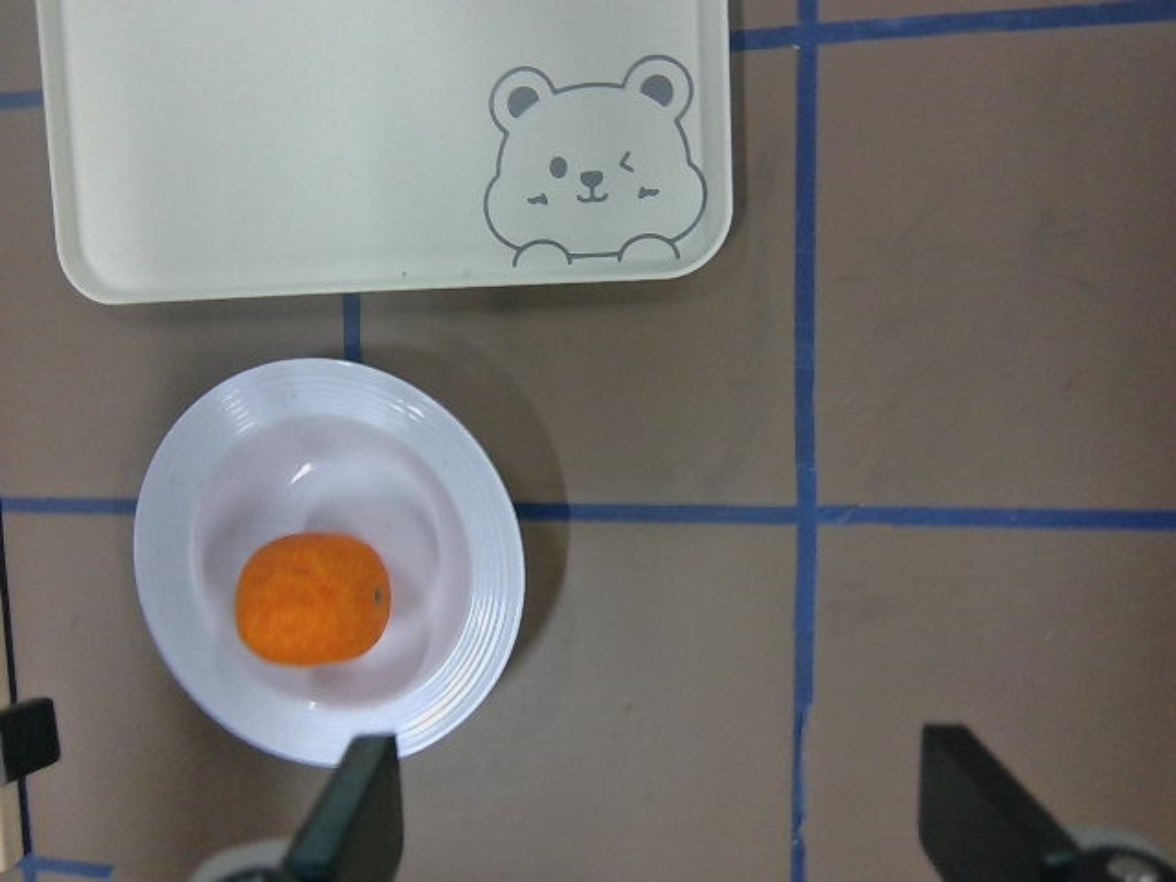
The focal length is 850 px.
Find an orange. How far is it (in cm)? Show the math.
Pixel: (313, 588)
Edge pixels: (236, 599), (390, 599)
Size in pixels = 390 − 236 = 154 px
Actual size ≈ 7.6 cm
Distance = focal length × actual size ÷ size in pixels = 850 × 7.6 ÷ 154 = 41.9 cm
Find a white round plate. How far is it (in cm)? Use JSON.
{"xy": [304, 445], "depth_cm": 46.5}
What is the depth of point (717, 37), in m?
0.422
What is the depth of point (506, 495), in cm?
43.2
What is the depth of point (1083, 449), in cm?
41.7
